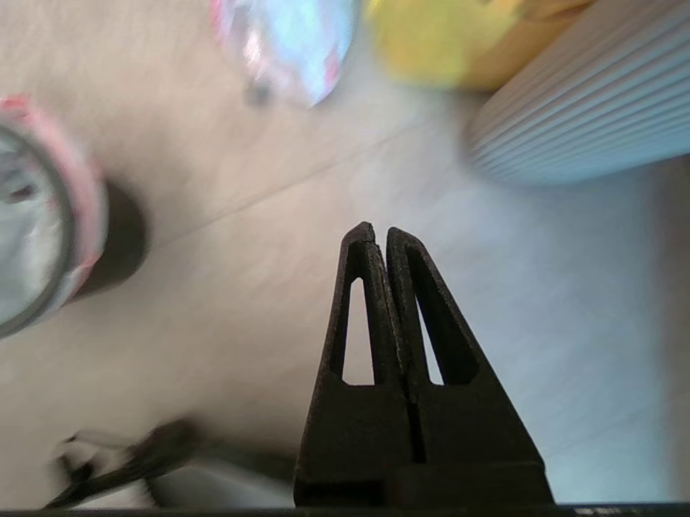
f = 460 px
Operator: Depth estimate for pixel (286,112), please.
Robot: I'd estimate 763 millimeters.
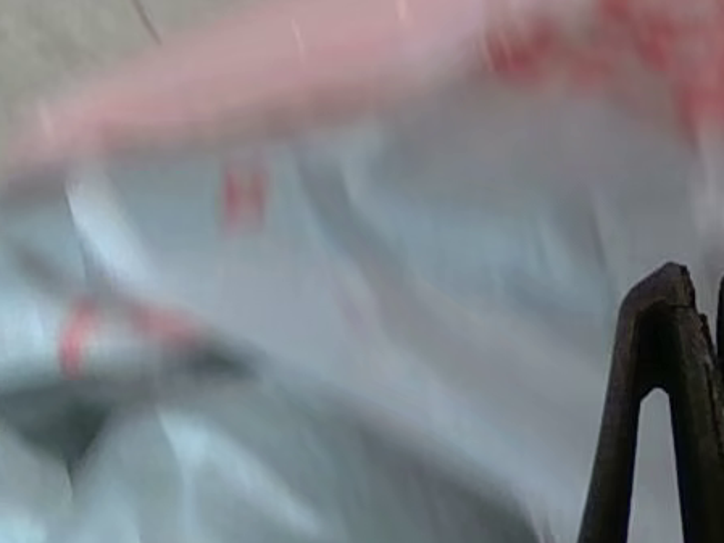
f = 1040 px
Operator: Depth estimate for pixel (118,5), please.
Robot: I'd estimate 516 millimeters.
